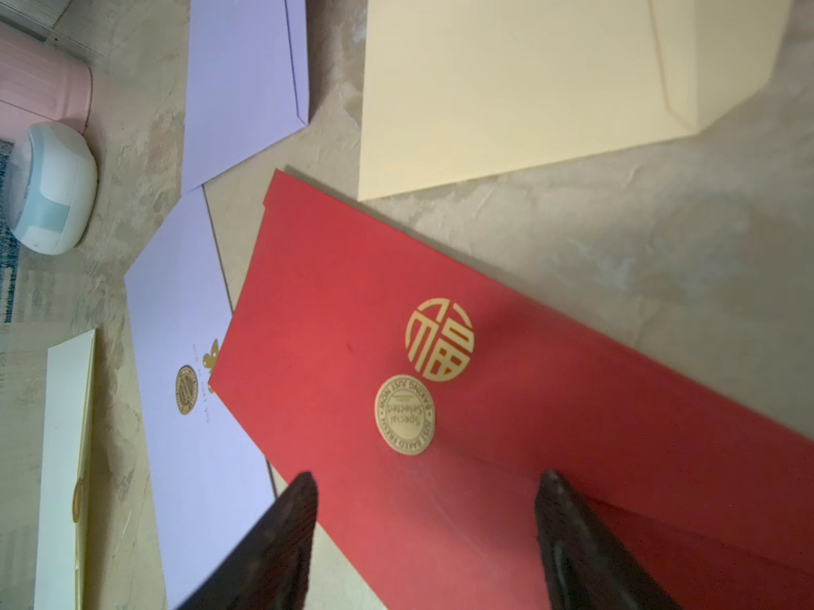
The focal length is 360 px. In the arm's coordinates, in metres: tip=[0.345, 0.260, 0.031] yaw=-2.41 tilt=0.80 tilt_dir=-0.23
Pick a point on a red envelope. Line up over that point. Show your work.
Red envelope: pixel (475, 423)
Going straight down, the gripper lands at: (460, 481)
Offset right in the picture ≈ 0.006 m
Offset up in the picture ≈ 0.017 m
Picture right, in the arm's axes = (cos(yaw), sin(yaw)) = (cos(-2.41), sin(-2.41)) = (-0.744, -0.668)
Picture up, in the arm's axes = (-sin(yaw), cos(yaw)) = (0.668, -0.744)
Move = offset right × picture right + offset up × picture up = 0.006 × (-0.744, -0.668) + 0.017 × (0.668, -0.744) = (0.007, -0.017) m
Goal = tip + move = (0.345, 0.260) + (0.007, -0.017) = (0.352, 0.243) m
Distance to move = √(0.007² + (-0.017)²) = 0.018 m
Lined up to begin with (within 0.02 m)? 0.018 < 0.02, so yes
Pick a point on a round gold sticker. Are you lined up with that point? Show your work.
Round gold sticker: pixel (404, 422)
Going straight down, the gripper lands at: (460, 481)
Offset right in the picture ≈ -0.021 m
Offset up in the picture ≈ 0.016 m
Picture right, in the arm's axes = (cos(yaw), sin(yaw)) = (cos(-2.41), sin(-2.41)) = (-0.744, -0.668)
Picture up, in the arm's axes = (-sin(yaw), cos(yaw)) = (0.668, -0.744)
Move = offset right × picture right + offset up × picture up = -0.021 × (-0.744, -0.668) + 0.016 × (0.668, -0.744) = (0.026, 0.002) m
Goal = tip + move = (0.345, 0.260) + (0.026, 0.002) = (0.371, 0.262) m
Distance to move = √(0.026² + 0.002²) = 0.026 m
Lined up (within 0.02 m)? 0.026 ≥ 0.02, so no
